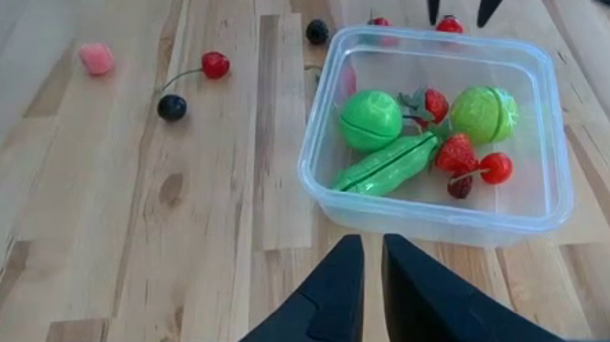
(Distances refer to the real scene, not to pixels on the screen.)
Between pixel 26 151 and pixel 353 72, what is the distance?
0.294m

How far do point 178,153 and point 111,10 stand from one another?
23.4 cm

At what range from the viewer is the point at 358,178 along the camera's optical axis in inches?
13.75

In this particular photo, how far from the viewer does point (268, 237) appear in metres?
0.335

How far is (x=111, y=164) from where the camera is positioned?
1.258ft

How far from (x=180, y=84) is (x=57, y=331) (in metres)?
0.237

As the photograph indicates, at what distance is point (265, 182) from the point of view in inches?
14.30

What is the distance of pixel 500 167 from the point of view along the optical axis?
342 mm

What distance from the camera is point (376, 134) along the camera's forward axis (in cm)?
37.5

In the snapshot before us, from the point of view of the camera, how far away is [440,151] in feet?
1.187

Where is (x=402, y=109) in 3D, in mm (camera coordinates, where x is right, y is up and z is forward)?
(86, 54, 395)

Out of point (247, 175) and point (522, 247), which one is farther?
point (247, 175)

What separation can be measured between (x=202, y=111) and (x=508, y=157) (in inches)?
10.57

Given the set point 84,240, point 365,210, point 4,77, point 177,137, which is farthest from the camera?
point 4,77

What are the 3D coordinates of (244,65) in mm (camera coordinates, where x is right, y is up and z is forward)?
(-59, 104, 450)

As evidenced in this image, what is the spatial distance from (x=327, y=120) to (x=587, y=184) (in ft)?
0.727

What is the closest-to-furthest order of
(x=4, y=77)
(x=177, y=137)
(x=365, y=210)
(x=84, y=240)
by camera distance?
(x=365, y=210) → (x=84, y=240) → (x=177, y=137) → (x=4, y=77)

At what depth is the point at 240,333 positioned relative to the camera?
0.295 m

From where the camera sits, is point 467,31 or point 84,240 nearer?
point 84,240

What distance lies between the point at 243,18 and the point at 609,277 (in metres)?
0.419

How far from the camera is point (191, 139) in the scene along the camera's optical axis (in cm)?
39.5

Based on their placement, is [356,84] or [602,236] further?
[356,84]

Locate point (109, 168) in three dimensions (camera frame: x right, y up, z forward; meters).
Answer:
(-0.162, 0.002, 0.380)
